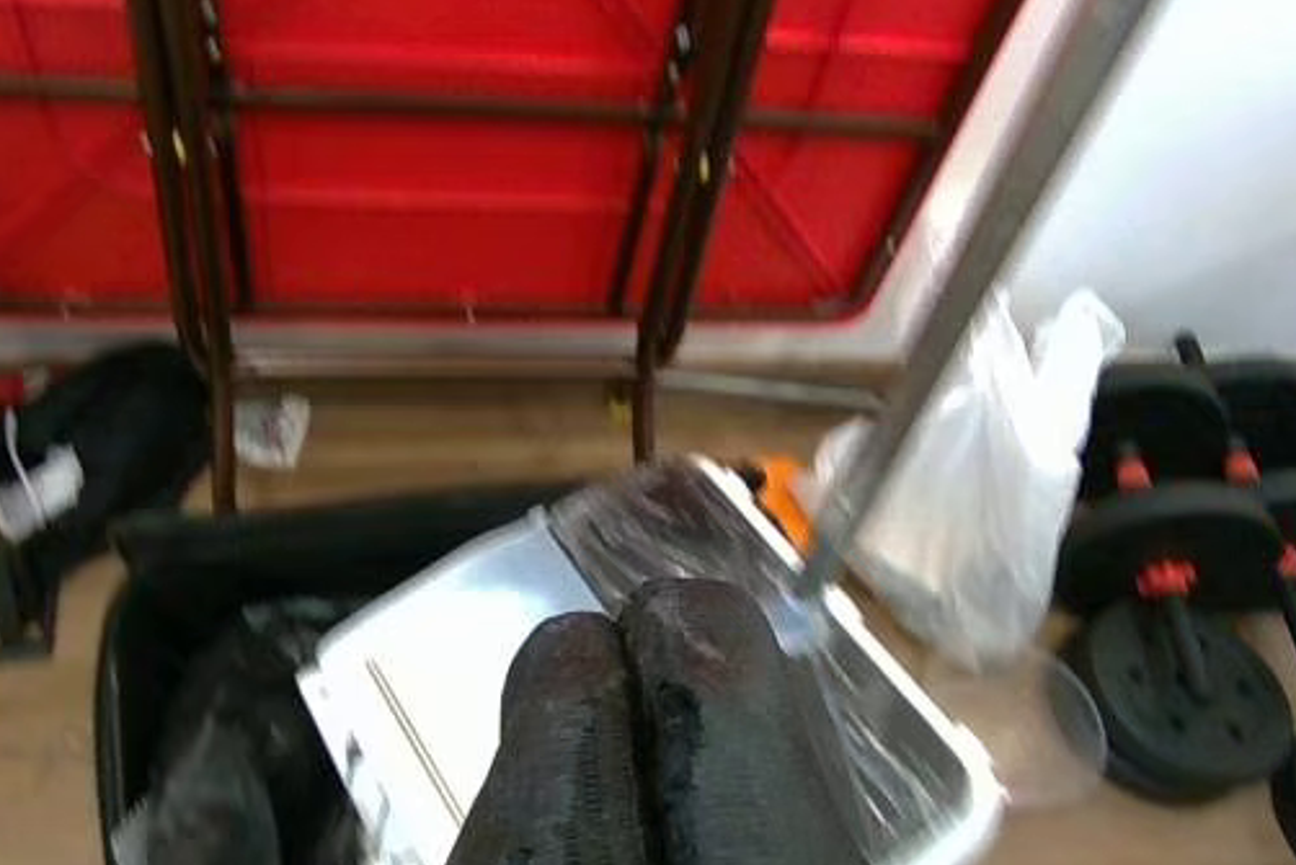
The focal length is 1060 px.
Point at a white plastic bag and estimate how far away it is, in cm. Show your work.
Pixel: (959, 538)
Edges: (918, 635), (1099, 304)
Apparent span = sqrt((1099 - 918)^2 + (635 - 304)^2) = 377 px
Physical span ≈ 36.1 cm
Depth = focal length * physical span / apparent span = 1060 * 36.1 / 377 = 101.5 cm
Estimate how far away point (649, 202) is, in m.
0.90
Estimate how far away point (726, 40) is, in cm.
74.6
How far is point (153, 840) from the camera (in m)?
0.60
